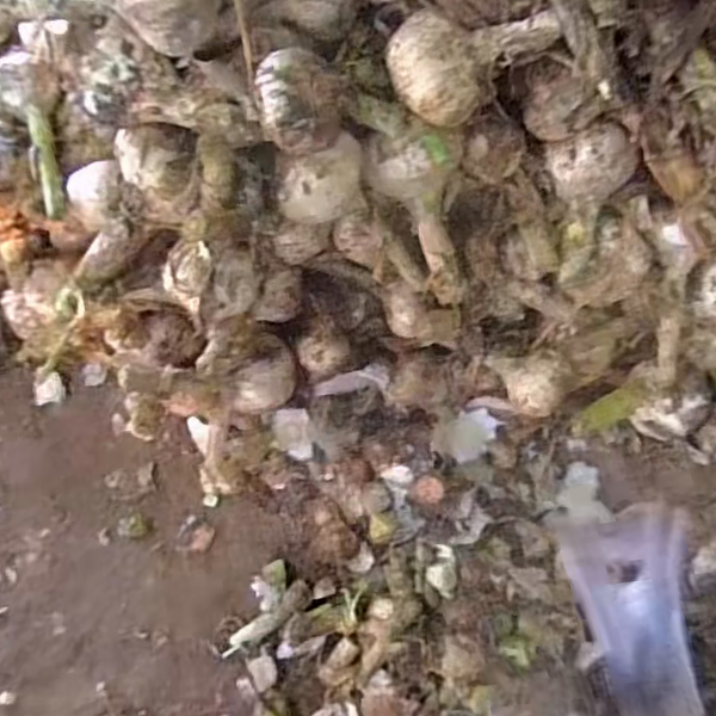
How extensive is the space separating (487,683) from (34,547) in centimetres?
35.0

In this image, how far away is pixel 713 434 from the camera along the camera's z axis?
43.6 centimetres

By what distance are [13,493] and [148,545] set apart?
0.12m

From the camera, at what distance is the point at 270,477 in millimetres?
497

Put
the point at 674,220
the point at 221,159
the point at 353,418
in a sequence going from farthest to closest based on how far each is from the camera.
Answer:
the point at 353,418, the point at 674,220, the point at 221,159

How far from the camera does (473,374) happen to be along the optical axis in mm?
451

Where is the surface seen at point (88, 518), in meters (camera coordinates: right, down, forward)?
(-0.205, 0.122, 0.518)

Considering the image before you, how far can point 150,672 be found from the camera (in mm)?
488

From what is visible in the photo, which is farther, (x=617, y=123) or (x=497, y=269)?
(x=497, y=269)

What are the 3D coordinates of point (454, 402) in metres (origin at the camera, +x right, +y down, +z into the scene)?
(0.067, 0.031, 0.470)

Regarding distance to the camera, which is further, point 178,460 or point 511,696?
point 178,460

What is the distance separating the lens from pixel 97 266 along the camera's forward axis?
16.05 inches

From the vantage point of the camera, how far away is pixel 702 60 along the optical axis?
0.31 m

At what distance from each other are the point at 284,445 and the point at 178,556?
0.13 meters

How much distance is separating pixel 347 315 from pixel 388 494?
130mm

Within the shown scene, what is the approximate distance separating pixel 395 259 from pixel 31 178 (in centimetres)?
23.3

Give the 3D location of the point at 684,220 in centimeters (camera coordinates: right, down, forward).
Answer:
(19.1, -8.1, 39.4)

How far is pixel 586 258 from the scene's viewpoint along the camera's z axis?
40.6 cm

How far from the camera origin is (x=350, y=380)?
444 mm

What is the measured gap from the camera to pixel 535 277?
0.42 meters

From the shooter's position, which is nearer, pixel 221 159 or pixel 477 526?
pixel 221 159

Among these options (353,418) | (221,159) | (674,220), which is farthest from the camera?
(353,418)

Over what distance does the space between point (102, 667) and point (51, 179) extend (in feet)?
1.12
